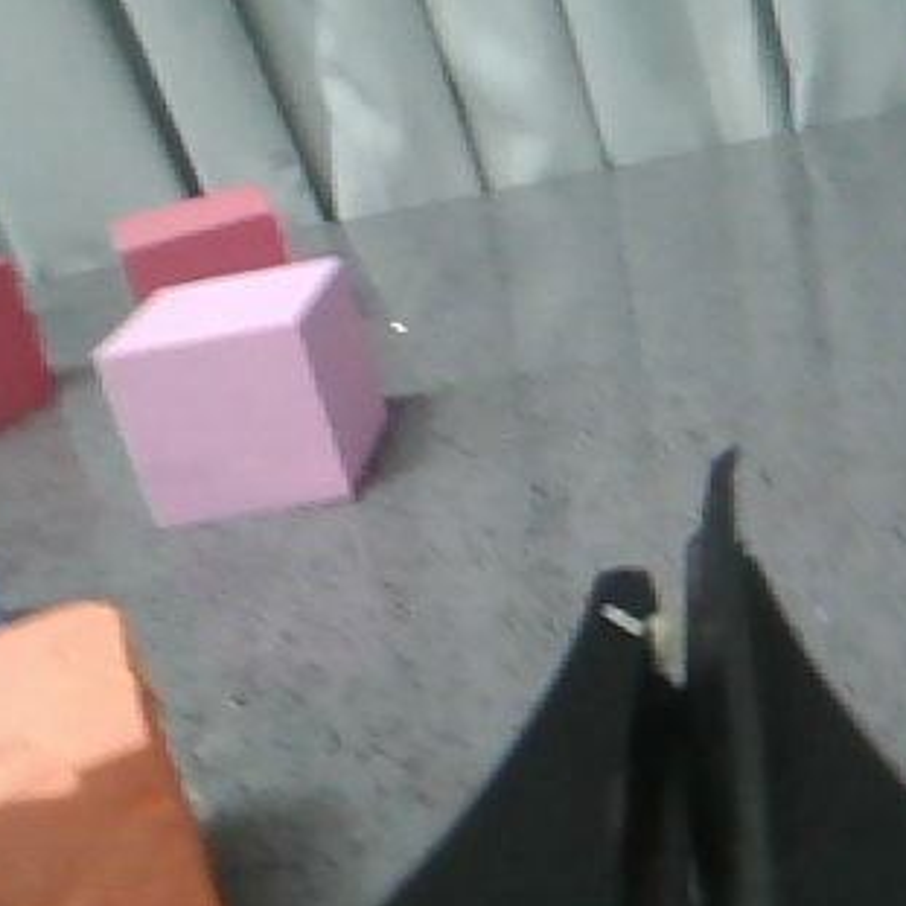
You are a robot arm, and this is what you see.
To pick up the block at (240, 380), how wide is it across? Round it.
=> 8 centimetres
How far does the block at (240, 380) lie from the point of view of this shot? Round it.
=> 43 centimetres
